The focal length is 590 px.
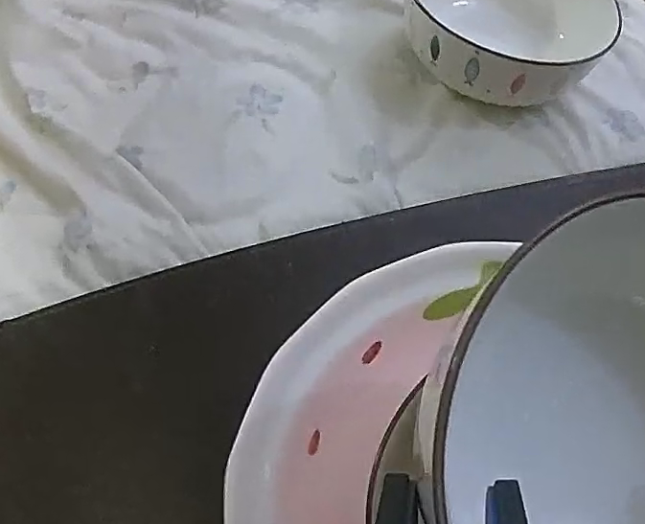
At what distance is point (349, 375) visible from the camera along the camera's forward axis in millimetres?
206

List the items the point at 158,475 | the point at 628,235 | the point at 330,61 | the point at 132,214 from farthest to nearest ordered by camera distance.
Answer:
the point at 330,61, the point at 132,214, the point at 158,475, the point at 628,235

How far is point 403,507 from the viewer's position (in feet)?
0.325

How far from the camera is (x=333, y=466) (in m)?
0.200

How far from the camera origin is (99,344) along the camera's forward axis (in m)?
0.245

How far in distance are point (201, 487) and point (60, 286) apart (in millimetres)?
114

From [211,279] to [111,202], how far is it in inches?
2.69

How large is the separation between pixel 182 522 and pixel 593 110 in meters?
0.290

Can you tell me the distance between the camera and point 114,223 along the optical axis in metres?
0.270

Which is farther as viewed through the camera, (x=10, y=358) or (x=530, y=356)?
(x=10, y=358)

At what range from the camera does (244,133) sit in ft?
0.955

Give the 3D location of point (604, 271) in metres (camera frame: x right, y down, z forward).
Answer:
(0.066, 0.001, 0.128)

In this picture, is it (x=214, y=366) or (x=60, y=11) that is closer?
(x=214, y=366)

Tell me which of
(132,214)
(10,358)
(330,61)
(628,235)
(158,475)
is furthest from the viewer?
(330,61)

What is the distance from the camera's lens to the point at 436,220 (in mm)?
268

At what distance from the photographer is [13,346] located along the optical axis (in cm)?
24.6

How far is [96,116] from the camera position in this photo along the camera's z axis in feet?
0.971

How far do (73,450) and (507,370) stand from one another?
187mm

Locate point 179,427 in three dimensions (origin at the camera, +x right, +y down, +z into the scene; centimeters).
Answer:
(-6.0, 6.5, 23.0)

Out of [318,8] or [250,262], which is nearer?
[250,262]

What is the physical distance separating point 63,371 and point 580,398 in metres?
0.210

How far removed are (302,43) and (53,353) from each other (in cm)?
20.3

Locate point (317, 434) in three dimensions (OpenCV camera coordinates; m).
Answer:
(-0.003, 0.059, 0.199)
